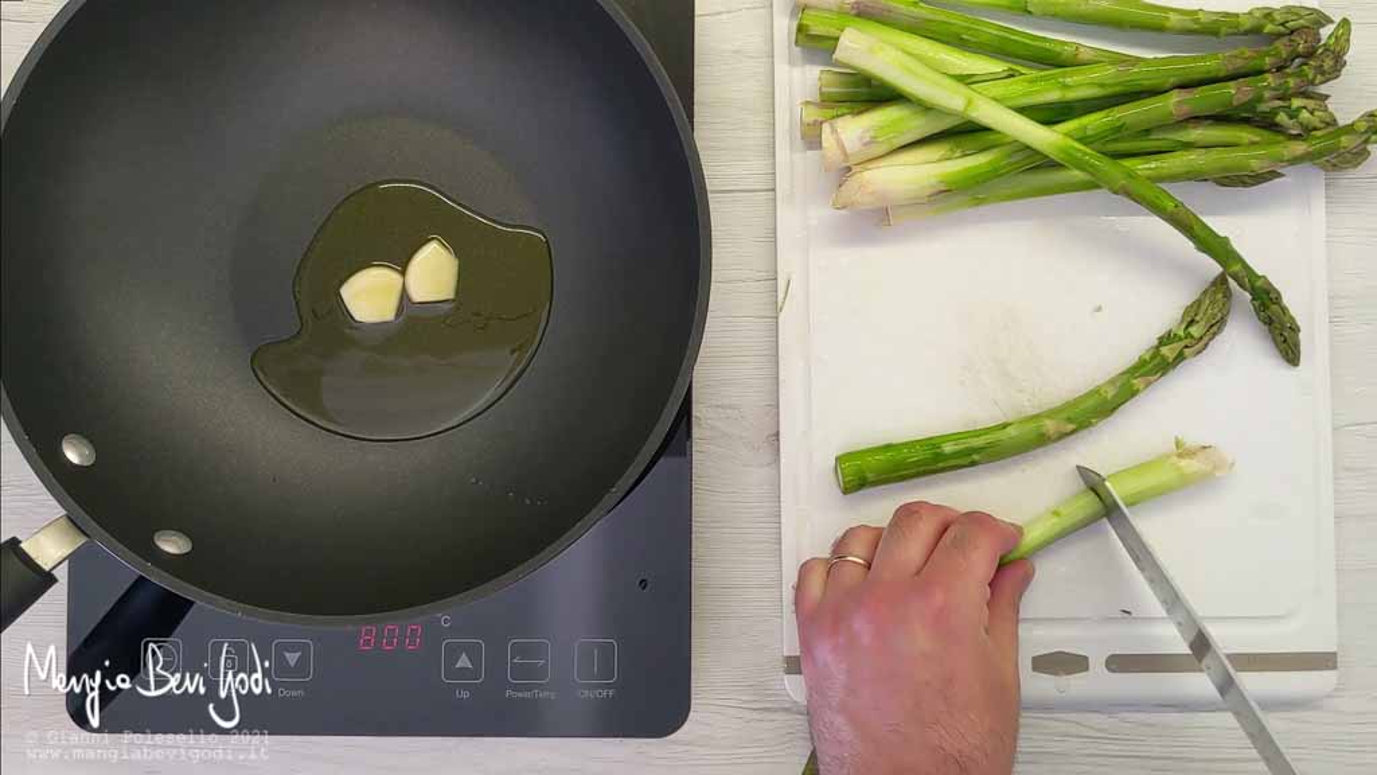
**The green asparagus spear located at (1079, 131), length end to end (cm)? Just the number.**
23.0

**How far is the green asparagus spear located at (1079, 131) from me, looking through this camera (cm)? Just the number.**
57.7

